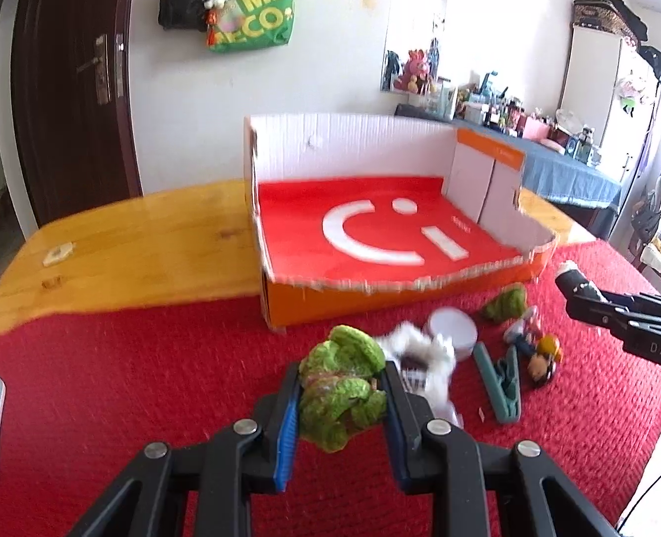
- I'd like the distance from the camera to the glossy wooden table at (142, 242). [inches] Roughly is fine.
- 12 inches
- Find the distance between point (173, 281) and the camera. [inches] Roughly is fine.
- 10 inches
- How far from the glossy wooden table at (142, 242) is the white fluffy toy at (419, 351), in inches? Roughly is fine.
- 12 inches
